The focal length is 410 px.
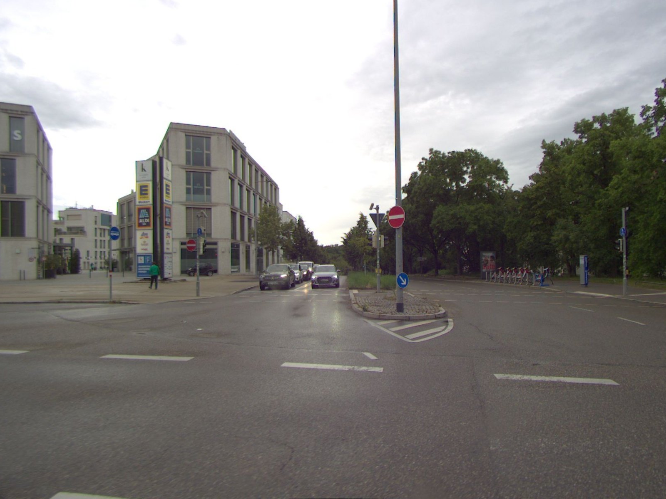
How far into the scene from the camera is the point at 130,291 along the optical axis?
69.1 ft

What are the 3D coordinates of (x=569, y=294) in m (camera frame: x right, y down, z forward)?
(10.40, 1.92, 17.89)

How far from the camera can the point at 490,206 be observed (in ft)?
135

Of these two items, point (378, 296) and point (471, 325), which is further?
point (378, 296)

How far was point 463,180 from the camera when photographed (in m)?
41.7

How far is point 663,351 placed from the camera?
22.6 ft

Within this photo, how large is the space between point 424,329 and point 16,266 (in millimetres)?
45107

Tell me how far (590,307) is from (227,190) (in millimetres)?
44680

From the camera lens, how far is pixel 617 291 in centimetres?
1975

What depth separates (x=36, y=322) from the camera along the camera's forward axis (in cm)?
1043

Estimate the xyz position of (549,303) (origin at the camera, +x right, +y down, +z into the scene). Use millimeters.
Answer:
(7545, 1823, 14150)

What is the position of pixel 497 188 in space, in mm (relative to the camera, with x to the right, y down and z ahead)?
(19432, -6912, 48321)

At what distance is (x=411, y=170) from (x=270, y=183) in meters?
38.7

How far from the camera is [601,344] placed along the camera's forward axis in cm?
735

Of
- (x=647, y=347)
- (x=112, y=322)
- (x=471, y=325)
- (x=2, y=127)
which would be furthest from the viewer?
(x=2, y=127)

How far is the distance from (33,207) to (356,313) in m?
42.6

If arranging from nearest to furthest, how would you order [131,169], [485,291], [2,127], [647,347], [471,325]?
1. [647,347]
2. [471,325]
3. [485,291]
4. [131,169]
5. [2,127]

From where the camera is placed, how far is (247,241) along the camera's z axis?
58.9m

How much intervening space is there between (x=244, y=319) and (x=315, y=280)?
15880mm

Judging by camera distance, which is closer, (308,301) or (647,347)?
(647,347)

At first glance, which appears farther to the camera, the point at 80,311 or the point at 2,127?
the point at 2,127

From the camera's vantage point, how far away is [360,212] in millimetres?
46664

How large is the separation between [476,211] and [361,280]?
19.3m
